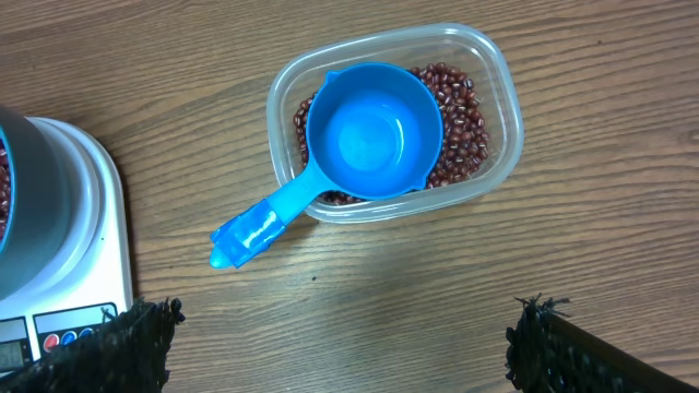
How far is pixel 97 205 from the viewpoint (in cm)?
27.3

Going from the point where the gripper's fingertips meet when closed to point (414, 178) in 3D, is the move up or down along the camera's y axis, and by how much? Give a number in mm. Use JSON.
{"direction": "up", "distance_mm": 45}

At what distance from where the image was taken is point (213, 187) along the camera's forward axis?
0.990ft

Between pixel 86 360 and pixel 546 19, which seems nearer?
pixel 86 360

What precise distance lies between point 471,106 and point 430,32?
0.197 ft

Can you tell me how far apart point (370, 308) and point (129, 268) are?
199mm

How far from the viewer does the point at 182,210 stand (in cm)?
30.1

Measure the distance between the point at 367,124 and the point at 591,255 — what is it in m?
0.206

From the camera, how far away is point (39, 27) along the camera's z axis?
32.7 cm

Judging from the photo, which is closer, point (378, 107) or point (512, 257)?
point (378, 107)

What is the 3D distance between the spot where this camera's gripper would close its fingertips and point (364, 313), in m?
0.200

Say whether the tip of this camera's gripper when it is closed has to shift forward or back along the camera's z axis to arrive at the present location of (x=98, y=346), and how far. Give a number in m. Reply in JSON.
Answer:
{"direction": "back", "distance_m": 0.026}

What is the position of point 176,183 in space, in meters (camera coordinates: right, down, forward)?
(-0.146, -0.009, 0.304)

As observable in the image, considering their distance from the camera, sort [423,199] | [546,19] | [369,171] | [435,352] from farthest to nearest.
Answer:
[546,19], [435,352], [369,171], [423,199]

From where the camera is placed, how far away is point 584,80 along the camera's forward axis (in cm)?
29.4

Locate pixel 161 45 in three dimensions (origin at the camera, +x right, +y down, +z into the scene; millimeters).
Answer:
(-168, -135, 318)

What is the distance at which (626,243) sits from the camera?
27.9 cm

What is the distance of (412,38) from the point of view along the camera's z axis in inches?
9.06

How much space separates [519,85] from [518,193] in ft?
0.301

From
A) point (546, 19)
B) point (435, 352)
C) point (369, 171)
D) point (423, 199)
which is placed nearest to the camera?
point (423, 199)

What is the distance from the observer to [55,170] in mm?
238

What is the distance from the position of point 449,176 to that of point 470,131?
1.39 inches

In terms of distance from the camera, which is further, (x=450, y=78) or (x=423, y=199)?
(x=450, y=78)

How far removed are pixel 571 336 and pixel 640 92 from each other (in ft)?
1.028

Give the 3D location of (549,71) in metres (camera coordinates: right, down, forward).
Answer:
(0.172, -0.104, 0.297)

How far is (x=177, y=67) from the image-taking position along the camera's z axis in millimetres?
315

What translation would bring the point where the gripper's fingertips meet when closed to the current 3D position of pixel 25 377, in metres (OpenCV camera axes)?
(-0.053, -0.005, -0.037)
